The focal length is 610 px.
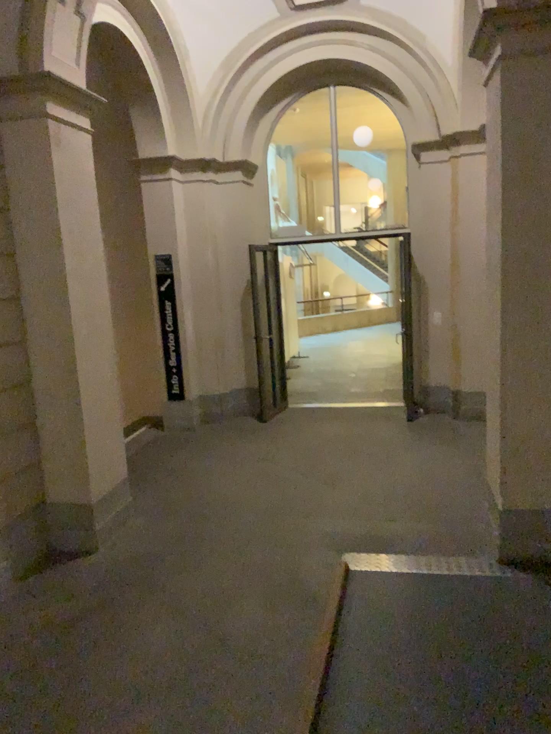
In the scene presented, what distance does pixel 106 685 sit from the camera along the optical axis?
9.32 ft

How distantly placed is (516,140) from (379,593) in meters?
2.59

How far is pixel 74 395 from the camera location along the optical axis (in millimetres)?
4125

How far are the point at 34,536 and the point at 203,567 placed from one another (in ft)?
3.75

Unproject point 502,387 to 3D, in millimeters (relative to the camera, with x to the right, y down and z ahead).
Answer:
(1321, 130, 3590)

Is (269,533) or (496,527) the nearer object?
(496,527)

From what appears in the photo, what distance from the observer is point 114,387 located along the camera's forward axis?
466 centimetres

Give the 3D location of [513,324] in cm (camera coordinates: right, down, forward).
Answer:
(135, -23, 348)

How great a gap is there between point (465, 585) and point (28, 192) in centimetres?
359

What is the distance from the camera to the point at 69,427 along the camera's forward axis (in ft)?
13.6

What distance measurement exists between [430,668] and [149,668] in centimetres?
132

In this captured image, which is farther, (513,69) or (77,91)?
(77,91)

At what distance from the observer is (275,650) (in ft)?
9.90

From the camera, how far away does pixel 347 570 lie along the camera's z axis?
3.34 metres

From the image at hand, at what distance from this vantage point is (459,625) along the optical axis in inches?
118

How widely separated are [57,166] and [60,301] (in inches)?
34.1

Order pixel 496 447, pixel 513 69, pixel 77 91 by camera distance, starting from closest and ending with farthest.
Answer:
pixel 513 69 → pixel 496 447 → pixel 77 91

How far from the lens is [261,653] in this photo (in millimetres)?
3000

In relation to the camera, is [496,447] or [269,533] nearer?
[496,447]

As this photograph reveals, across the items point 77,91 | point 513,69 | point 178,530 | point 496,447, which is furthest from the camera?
point 178,530

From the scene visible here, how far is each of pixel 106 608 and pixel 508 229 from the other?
311 cm

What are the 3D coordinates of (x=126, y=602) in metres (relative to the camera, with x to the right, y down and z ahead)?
(-0.87, 1.37, 3.53)

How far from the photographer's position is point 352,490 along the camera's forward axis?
4984 millimetres
